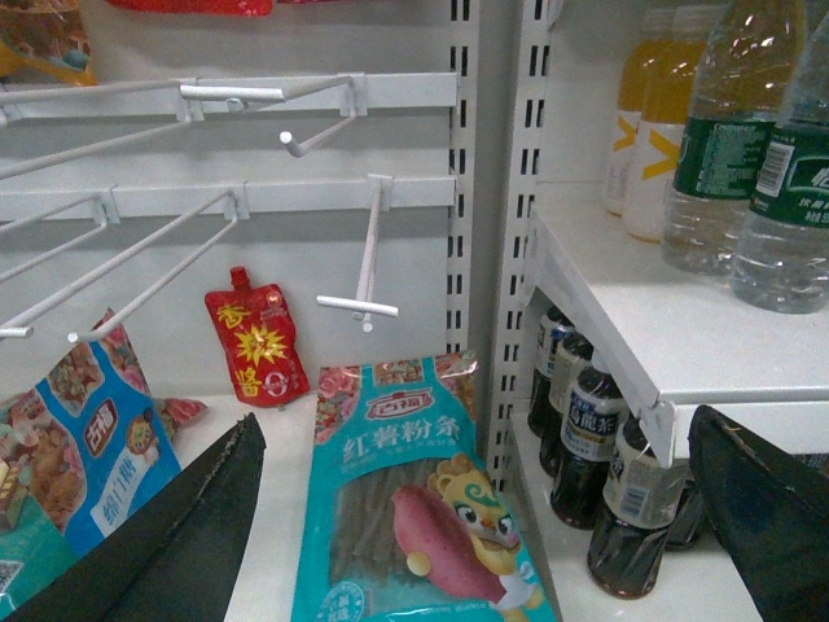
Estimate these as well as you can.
1. distance left right from fingers to the teal snack bag near (412, 537) (millimeters)? A rough figure will do. Number only. Use signs: + is left.
19
2. How far past the fingertips, in the pointing direction, is the bottle near (755, 44) (millimeters)? A rough figure will do. Number only.
301
3. How much approach distance remains between the fingertips and the teal snack bag near (412, 537) (millimeters)? A rough figure will do. Number only.
203
4. Do the fingers need to come up or go down in the wrist cam's view to aim at the teal snack bag near (412, 537)?
down
5. Alignment to the bottle near (755, 44), two components please: lateral and vertical. (Unit: millimeters) A rough figure will do. Number only. Positive means left and up.
(-205, 58)
